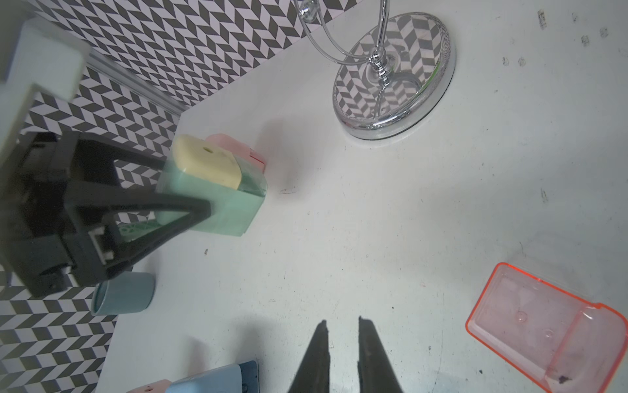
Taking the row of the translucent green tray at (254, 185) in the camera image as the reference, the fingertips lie below it.
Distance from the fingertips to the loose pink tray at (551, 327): 15.3 centimeters.
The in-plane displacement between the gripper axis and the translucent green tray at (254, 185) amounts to 7.3 centimeters left and 0.6 centimeters up.
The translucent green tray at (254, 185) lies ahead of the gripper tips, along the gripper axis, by 13.6 centimeters.
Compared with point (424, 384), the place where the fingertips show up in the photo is higher.
